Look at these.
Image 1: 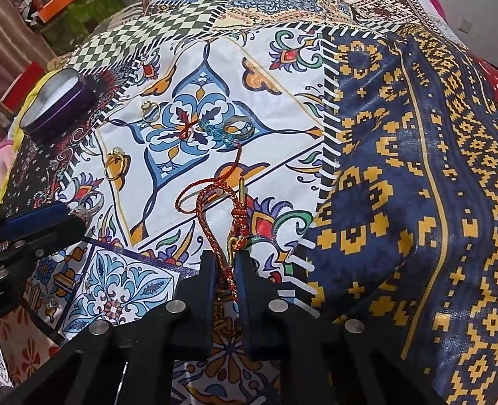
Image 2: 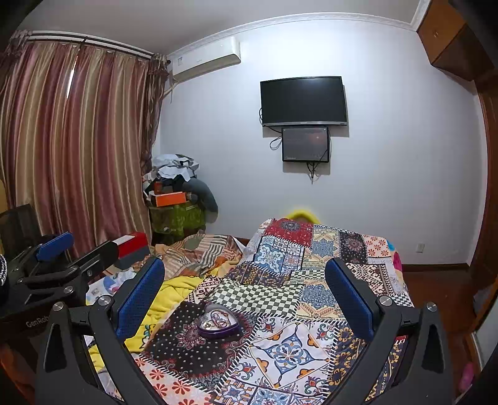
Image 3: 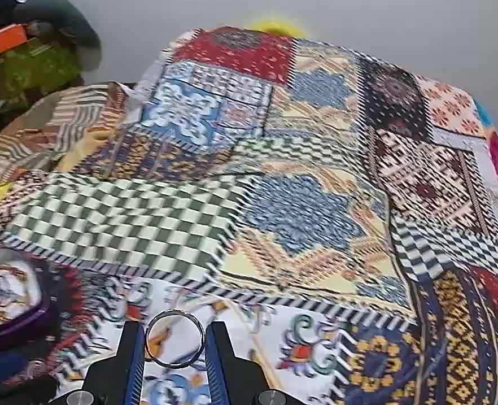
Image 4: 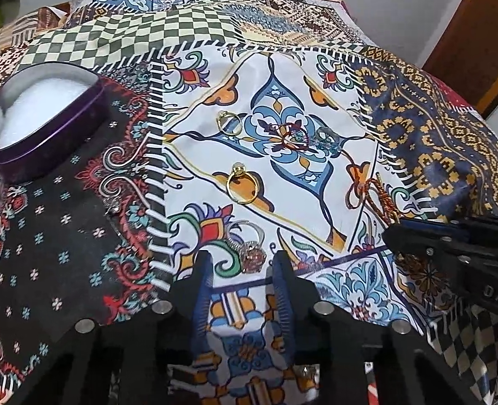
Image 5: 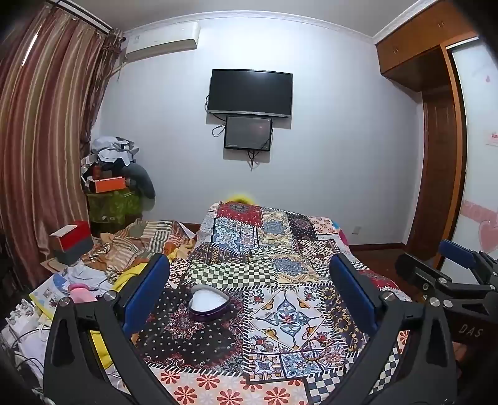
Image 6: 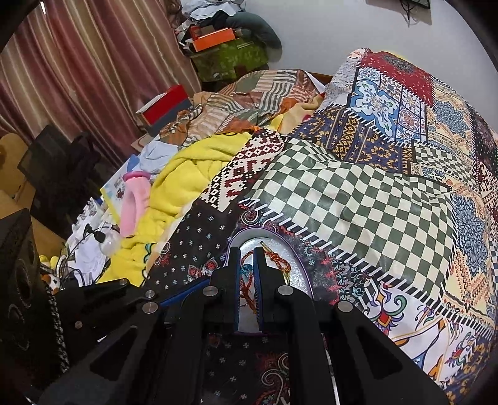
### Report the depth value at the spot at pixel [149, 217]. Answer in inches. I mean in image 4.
5.2 inches

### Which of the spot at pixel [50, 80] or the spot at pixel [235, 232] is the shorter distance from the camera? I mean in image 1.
the spot at pixel [235, 232]

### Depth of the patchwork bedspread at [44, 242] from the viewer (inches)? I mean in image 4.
4.2 inches

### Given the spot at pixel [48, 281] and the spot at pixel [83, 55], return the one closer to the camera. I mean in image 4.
the spot at pixel [48, 281]

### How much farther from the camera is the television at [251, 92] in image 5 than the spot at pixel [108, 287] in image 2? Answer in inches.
28.5 inches

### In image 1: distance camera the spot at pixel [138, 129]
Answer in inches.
7.0 inches

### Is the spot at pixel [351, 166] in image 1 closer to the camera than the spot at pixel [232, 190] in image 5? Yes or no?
yes

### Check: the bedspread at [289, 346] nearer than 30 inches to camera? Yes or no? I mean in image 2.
yes

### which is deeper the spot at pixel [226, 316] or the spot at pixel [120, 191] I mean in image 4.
the spot at pixel [120, 191]

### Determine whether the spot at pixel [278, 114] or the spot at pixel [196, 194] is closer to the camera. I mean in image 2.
the spot at pixel [278, 114]

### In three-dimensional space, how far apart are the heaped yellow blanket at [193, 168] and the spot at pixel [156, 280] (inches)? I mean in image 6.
8.2 inches

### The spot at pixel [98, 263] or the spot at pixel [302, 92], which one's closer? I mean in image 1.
the spot at pixel [98, 263]

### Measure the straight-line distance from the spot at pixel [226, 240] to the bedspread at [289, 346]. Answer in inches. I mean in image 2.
37.9 inches

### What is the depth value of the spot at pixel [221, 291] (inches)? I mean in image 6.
3.1 inches

